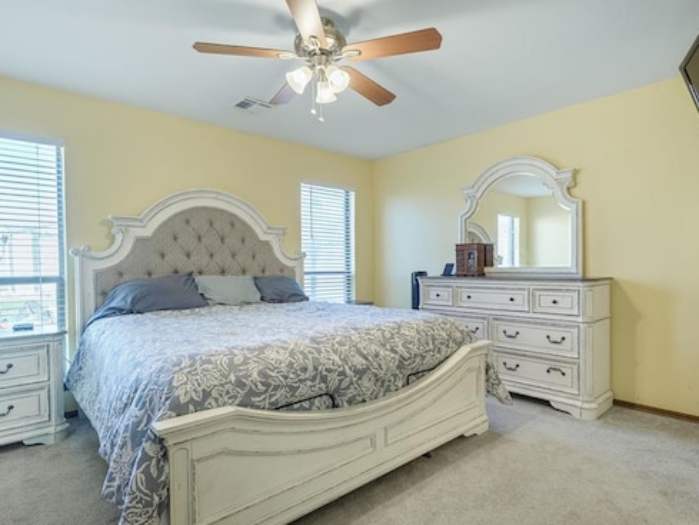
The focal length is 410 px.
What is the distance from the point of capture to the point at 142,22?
2244mm

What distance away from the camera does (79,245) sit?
125 inches

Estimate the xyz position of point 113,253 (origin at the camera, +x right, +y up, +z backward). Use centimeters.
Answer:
(-188, 7, -326)

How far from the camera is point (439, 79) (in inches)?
115

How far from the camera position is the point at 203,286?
3.36 metres

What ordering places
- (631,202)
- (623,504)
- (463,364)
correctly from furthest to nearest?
(631,202) > (463,364) > (623,504)

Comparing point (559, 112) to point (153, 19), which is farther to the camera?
point (559, 112)

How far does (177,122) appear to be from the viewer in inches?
145

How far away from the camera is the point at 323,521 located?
1.81 meters

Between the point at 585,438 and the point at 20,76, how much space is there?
180 inches

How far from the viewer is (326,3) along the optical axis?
2.08m

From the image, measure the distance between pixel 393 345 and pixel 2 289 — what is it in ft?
9.19

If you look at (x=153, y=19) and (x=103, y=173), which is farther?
(x=103, y=173)

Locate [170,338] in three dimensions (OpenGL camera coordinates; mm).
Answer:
(-864, -369, -1969)

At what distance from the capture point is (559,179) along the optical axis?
3.50 m

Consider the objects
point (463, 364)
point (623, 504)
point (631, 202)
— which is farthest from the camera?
point (631, 202)

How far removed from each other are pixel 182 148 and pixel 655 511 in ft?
13.4

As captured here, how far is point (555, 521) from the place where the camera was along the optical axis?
5.83ft

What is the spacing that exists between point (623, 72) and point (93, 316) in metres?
4.17

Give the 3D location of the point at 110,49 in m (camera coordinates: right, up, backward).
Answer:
(-1.46, 1.31, -2.53)

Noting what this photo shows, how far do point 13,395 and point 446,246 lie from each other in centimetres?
384

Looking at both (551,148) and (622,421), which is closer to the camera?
(622,421)

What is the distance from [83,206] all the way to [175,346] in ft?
6.89
